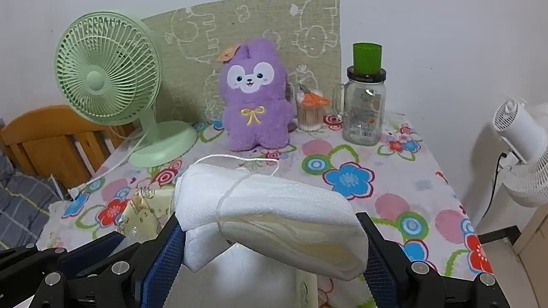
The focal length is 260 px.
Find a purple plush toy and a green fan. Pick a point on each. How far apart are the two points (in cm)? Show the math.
Purple plush toy: pixel (255, 101), depth ≈ 46.2 cm
Green fan: pixel (106, 80), depth ≈ 34.1 cm
Difference in the image plane ≈ 23.9 cm
Depth difference = 46.2 − 34.1 = 12.1 cm
Straight-line distance = √(difference in the image plane² + depth difference²) = √(23.9² + 12.1²) = 26.8 cm
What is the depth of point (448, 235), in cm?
27.2
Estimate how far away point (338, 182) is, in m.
0.393
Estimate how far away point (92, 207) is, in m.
0.390
